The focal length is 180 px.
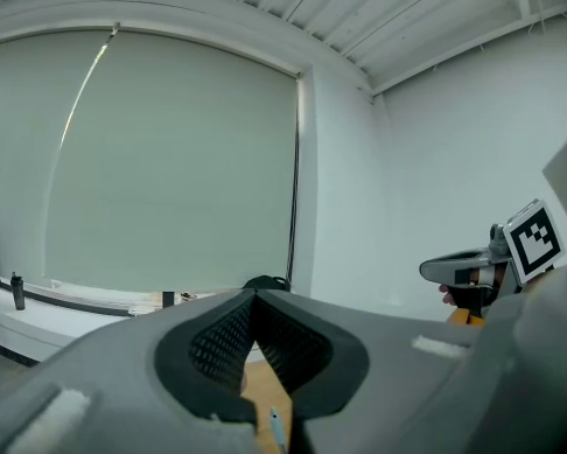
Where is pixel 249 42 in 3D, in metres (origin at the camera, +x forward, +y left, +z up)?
(0.986, 0.217, 1.521)

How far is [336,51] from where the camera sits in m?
1.323

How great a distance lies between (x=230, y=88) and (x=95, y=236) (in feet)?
4.558

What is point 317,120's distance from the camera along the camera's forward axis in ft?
4.099

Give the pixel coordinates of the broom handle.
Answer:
[277, 431]

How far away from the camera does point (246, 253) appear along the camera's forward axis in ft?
3.969

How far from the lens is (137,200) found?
797 mm

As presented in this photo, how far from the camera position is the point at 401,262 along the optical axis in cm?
165.5

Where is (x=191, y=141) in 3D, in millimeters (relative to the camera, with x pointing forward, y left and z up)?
(947, 577, 546)

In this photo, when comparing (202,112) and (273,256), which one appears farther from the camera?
(273,256)

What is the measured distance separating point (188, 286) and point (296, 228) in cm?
90.0

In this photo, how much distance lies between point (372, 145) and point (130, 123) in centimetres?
212.2

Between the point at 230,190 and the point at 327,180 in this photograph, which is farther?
the point at 327,180

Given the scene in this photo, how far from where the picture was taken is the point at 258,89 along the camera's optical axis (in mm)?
1185

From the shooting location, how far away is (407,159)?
1.591m

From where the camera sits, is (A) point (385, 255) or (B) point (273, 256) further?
(A) point (385, 255)

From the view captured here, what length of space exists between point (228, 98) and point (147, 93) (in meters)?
0.579

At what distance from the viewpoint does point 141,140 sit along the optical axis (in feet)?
2.530
